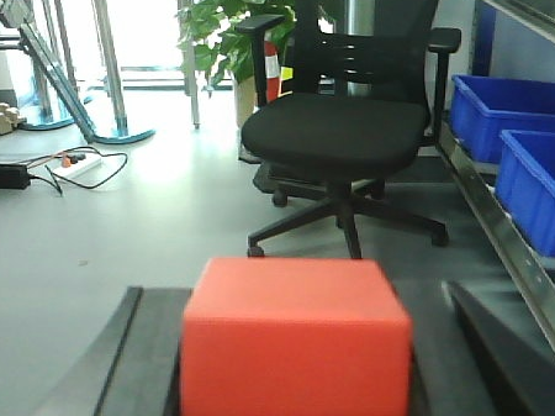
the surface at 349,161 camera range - 5 ft
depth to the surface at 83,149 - 8 ft
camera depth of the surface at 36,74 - 9 ft
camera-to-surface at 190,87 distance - 9 ft
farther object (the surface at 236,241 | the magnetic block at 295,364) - the surface at 236,241
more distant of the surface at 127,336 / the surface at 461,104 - the surface at 461,104
